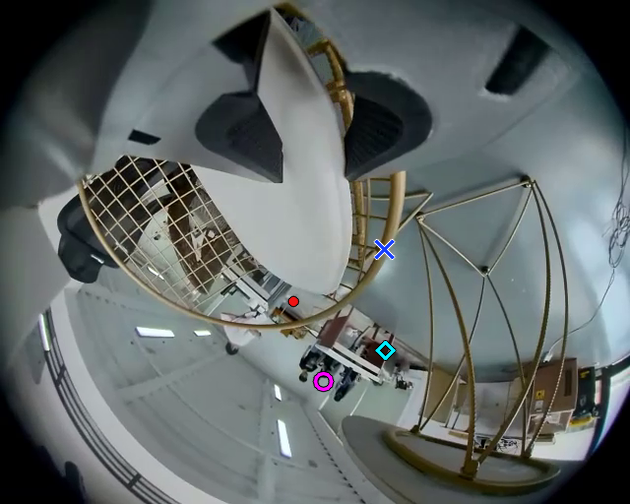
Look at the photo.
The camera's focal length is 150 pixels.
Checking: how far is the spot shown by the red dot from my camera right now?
Roughly 3.8 m.
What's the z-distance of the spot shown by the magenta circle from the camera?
Roughly 4.6 m.
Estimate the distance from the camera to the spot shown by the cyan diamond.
Roughly 1.2 m.
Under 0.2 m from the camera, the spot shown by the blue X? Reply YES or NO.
YES.
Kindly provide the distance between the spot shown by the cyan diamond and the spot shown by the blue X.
Roughly 1.6 m.
